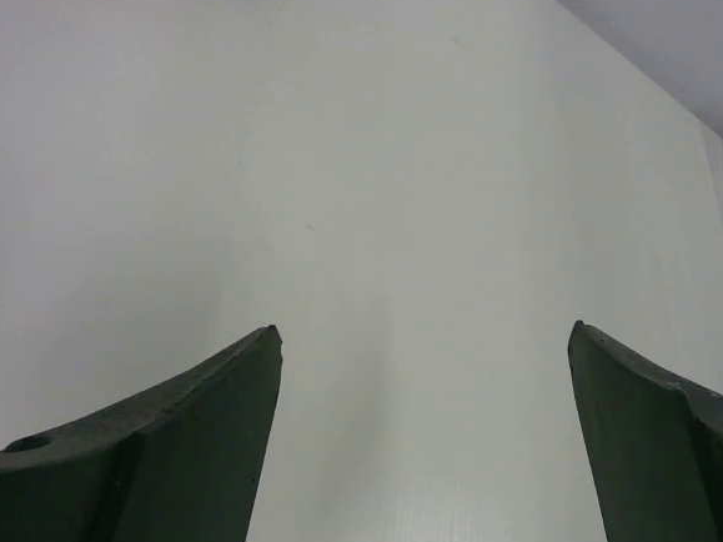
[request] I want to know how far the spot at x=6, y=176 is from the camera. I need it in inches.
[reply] 10.0 inches
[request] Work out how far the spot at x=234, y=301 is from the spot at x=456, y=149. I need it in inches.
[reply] 8.6 inches
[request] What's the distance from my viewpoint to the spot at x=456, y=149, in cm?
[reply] 41.4 centimeters
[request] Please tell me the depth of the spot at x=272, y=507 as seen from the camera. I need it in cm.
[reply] 25.9 centimeters
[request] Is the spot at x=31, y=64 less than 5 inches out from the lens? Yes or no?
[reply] no
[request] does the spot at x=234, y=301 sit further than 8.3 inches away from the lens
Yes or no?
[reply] yes
